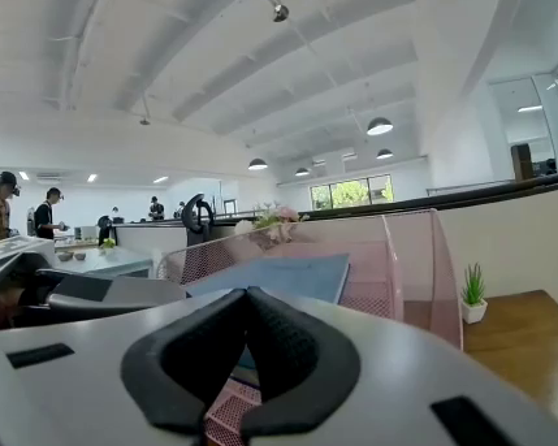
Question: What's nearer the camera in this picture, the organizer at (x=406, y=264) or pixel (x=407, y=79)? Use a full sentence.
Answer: Checking the organizer at (x=406, y=264) against pixel (x=407, y=79), the one with less depth is the organizer at (x=406, y=264).

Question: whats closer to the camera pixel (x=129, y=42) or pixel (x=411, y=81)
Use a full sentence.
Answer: Of the two, pixel (x=129, y=42) and pixel (x=411, y=81), the one nearest the camera is pixel (x=129, y=42).

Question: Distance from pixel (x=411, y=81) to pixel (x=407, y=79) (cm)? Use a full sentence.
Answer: As the crow flies, pixel (x=407, y=79) to pixel (x=411, y=81) is 13 cm.

